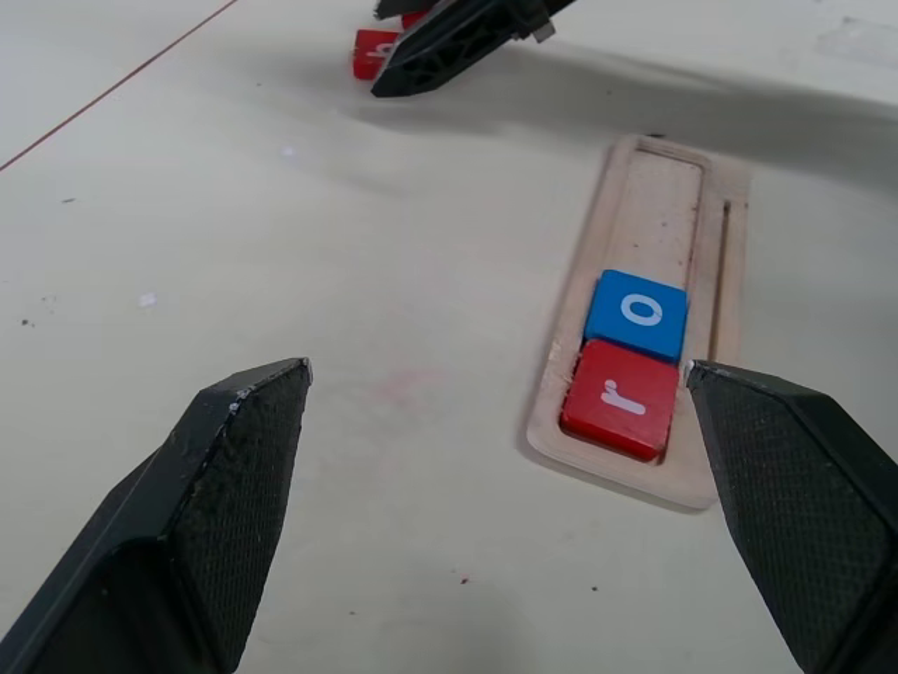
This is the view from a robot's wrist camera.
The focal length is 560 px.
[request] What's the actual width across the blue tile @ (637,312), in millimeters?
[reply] I'd say 30 mm.
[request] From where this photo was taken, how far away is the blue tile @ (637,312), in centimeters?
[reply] 18.1 cm or so.
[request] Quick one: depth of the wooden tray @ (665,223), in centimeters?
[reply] About 21.8 cm.
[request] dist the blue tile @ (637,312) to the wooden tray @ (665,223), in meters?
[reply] The distance is about 0.058 m.
